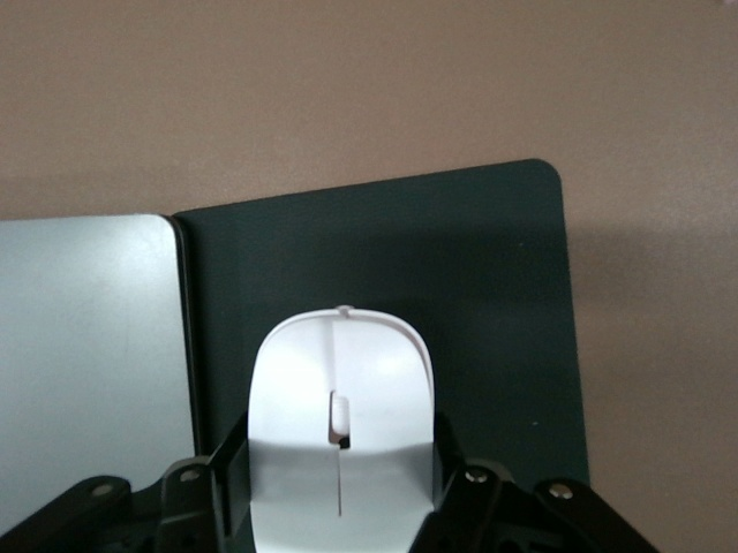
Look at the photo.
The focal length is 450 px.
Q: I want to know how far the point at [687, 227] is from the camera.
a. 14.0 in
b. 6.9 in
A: b
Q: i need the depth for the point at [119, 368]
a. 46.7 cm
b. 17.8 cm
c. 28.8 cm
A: b
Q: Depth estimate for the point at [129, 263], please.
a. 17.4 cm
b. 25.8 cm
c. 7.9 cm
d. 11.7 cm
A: a
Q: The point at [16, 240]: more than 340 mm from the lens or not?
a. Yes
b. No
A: b
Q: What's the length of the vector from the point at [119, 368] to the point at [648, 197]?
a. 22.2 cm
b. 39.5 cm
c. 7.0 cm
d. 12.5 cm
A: a
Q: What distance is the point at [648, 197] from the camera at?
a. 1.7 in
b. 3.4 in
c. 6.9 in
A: c
